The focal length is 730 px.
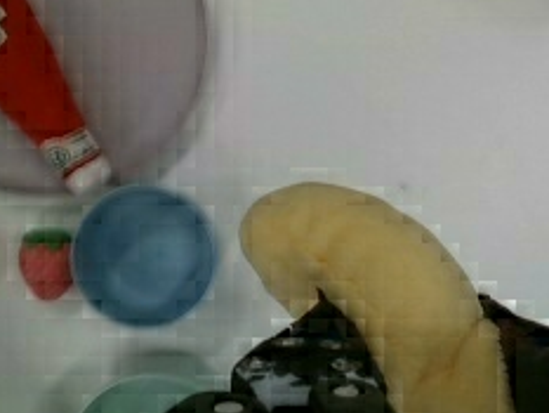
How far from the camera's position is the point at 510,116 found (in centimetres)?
56.5

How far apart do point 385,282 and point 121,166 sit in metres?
0.41

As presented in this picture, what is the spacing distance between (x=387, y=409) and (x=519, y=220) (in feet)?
1.60

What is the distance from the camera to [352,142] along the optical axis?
564 mm

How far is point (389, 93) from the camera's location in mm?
561

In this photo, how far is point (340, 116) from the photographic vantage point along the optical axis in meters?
0.56

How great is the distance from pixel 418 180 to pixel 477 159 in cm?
4.9

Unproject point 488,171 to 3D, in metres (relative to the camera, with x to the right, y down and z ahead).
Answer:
(0.166, -0.028, 0.564)

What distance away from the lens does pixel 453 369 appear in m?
0.15

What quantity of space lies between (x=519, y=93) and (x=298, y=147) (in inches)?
6.96

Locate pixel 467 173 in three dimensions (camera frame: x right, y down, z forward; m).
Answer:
(0.150, -0.026, 0.564)

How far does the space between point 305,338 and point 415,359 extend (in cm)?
2.4

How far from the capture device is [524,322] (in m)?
0.15

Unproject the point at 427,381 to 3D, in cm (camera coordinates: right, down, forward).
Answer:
(3.1, 3.5, 14.6)

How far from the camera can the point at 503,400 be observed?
14.1 centimetres

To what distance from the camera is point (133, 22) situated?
1.775 feet

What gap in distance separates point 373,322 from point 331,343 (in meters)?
0.02

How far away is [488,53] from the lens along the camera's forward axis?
0.56 metres
